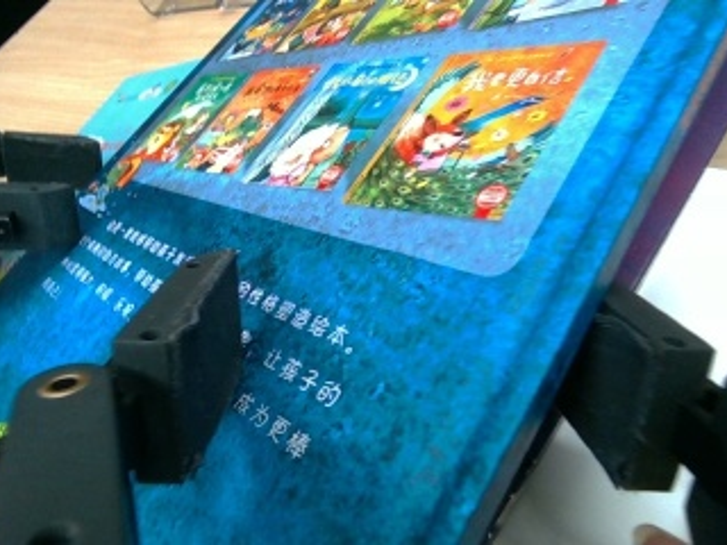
Looking at the surface at (144,194) and the surface at (696,35), the camera sits closer to the surface at (696,35).
The cover @ (412,282) has a depth from the camera of 8.8 centimeters.
The distance between the lens and the surface at (319,146) is 13.8 centimeters.
Relative to the camera, the surface at (357,428) sits at a depth of 7.7 centimeters.
Seen from the camera, the surface at (675,110) lies at a depth of 8.2 centimeters.
Given the surface at (323,173) and the surface at (166,91), the farther one from the lens is the surface at (166,91).
